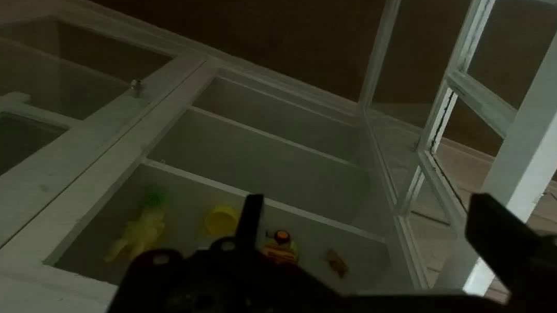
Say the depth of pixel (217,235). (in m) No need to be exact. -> 0.70 meters
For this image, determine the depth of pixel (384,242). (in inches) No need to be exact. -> 29 inches
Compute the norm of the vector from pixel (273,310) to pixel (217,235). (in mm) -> 630 millimeters
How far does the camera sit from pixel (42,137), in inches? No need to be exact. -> 24 inches
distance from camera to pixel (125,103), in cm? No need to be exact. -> 75 centimeters
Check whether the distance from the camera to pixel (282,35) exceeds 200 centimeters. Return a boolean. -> false
